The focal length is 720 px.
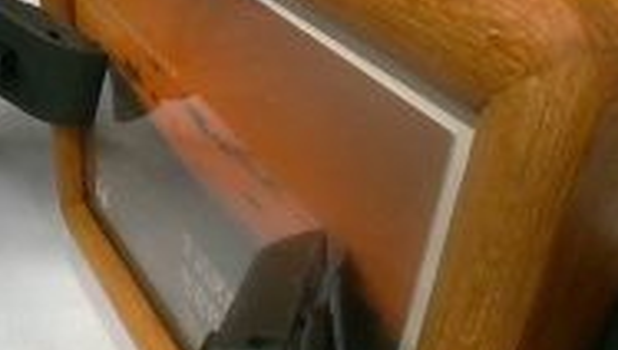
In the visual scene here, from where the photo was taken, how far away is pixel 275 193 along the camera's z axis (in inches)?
4.15

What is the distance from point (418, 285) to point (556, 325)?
15mm

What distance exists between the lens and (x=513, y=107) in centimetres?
6.2

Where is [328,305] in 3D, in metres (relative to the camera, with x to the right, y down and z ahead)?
(0.003, 0.016, 0.086)

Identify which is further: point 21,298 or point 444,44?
point 21,298

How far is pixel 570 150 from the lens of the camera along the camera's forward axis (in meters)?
0.060

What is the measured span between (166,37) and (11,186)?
157mm

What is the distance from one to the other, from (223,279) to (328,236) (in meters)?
0.052

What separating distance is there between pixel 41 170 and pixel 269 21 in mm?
202

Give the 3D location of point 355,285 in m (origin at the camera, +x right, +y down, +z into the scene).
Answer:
(0.006, 0.014, 0.089)

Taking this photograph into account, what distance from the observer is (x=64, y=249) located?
240 mm

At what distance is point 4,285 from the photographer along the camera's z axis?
234 millimetres

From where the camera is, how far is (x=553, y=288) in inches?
2.64

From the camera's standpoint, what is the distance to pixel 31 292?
229 mm

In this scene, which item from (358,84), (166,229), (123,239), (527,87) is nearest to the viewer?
(527,87)

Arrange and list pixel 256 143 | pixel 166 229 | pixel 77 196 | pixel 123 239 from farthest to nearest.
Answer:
pixel 77 196
pixel 123 239
pixel 166 229
pixel 256 143

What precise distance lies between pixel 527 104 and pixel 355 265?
0.113ft

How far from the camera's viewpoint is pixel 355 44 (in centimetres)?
8.2

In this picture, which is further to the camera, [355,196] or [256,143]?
[256,143]

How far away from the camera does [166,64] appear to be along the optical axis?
14.7 centimetres

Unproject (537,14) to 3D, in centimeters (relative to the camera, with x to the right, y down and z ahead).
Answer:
(1.9, -1.4, 6.1)

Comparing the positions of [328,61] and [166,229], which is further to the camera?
[166,229]

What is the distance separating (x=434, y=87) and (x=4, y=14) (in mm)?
135
